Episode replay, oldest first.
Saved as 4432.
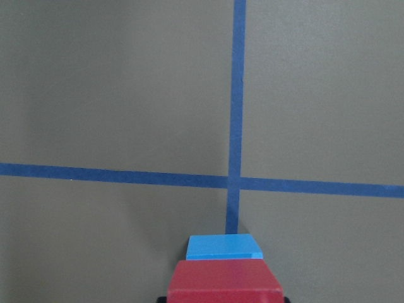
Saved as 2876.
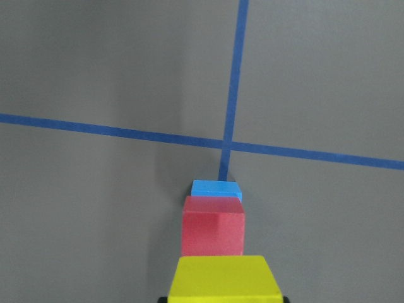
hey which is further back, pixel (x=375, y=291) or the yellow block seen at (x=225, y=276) pixel (x=375, y=291)
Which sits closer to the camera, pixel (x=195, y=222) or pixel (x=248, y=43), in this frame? pixel (x=195, y=222)
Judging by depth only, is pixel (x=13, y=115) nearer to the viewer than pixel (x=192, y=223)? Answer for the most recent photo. no
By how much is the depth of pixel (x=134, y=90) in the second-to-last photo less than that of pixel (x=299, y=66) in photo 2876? 7.7 centimetres
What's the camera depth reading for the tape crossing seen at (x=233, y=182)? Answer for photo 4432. 23.9 centimetres
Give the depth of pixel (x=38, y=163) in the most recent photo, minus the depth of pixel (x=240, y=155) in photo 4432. 9.5 centimetres
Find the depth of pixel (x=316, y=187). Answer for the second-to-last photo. 23.8 centimetres
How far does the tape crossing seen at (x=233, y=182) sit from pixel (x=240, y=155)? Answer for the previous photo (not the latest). 2.2 centimetres
